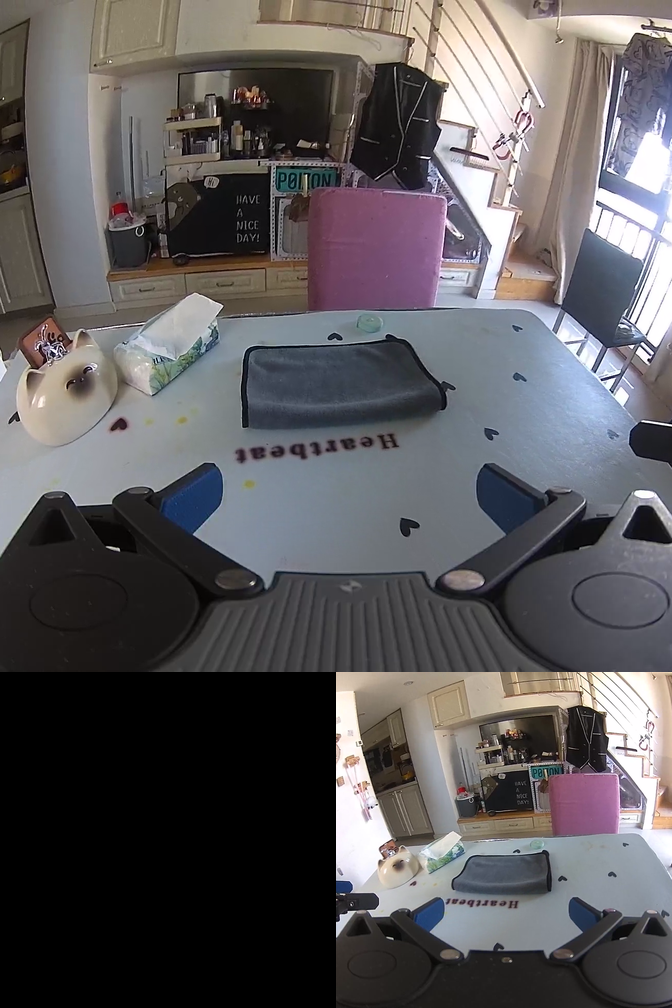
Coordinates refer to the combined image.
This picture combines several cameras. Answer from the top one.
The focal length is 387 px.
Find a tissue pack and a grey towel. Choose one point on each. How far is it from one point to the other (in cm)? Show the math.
Tissue pack: pixel (169, 347), depth ≈ 55.1 cm
Grey towel: pixel (338, 385), depth ≈ 59.1 cm
Gap across the image ≈ 26.8 cm
Depth gap = 59.1 - 55.1 = 4.0 cm
Straight-line distance = √(gap across the image² + depth gap²) = √(26.8² + 4.0²) = 27.1 cm
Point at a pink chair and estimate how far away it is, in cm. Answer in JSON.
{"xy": [376, 247], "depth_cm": 196.0}
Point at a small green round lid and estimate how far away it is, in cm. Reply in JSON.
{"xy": [368, 322], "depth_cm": 74.1}
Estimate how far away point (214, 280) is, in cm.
211.7
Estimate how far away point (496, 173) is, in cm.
202.8
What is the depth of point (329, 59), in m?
1.608
